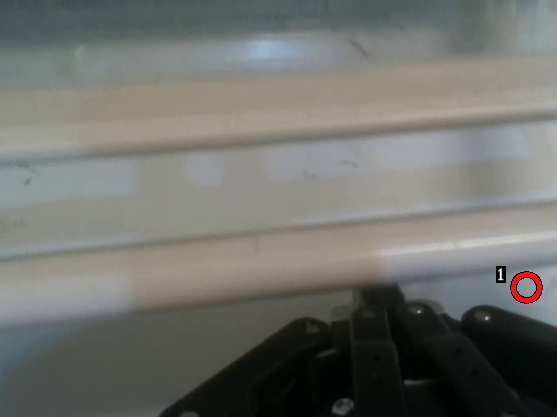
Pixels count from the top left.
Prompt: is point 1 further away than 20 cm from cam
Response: Yep

